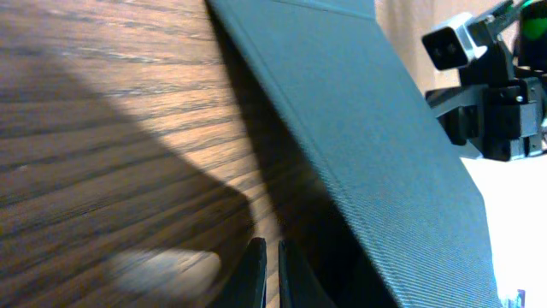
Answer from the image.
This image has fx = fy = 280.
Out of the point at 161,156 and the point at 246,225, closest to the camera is the point at 161,156.
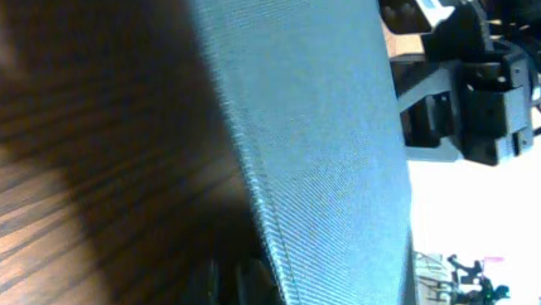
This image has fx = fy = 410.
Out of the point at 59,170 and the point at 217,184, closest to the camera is the point at 59,170.
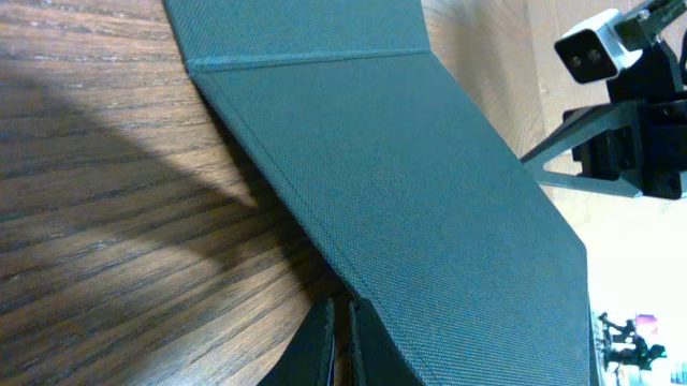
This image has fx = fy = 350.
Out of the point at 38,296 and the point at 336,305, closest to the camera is the point at 38,296.
